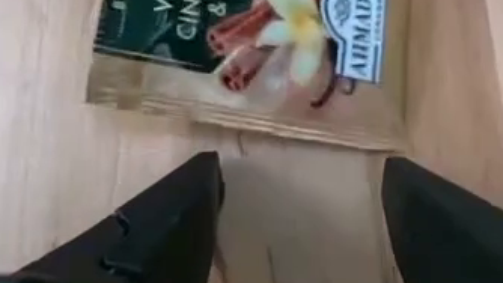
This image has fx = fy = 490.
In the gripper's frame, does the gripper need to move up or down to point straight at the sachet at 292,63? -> The gripper should go up.
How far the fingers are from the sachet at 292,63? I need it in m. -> 0.027 m away.
